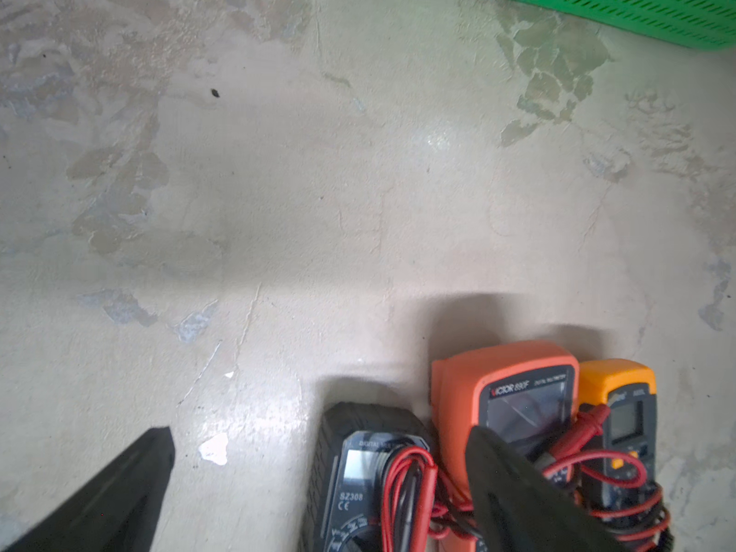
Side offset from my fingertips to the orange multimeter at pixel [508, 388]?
99 millimeters to the right to line up with the orange multimeter at pixel [508, 388].

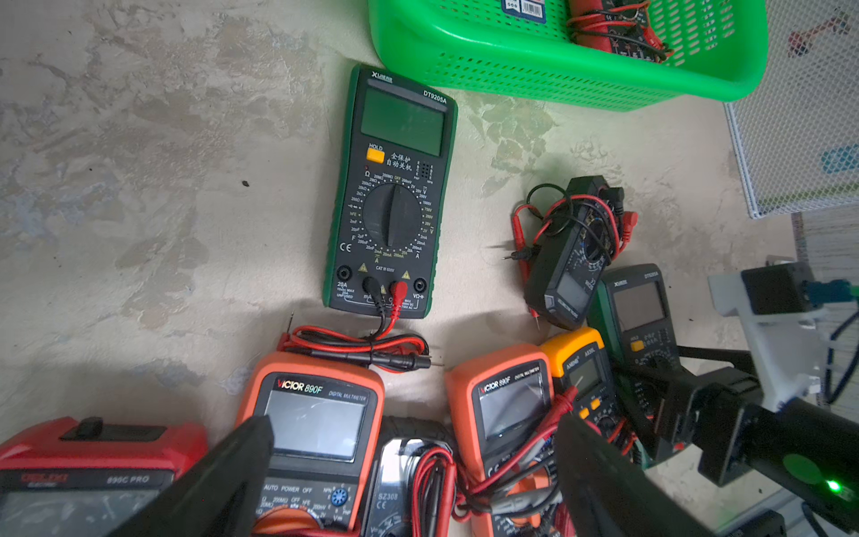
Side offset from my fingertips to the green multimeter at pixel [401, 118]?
13 millimeters to the left to line up with the green multimeter at pixel [401, 118].

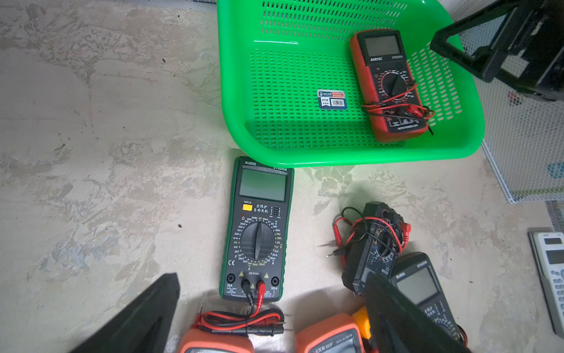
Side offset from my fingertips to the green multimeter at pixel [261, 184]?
18 millimeters to the left to line up with the green multimeter at pixel [261, 184].

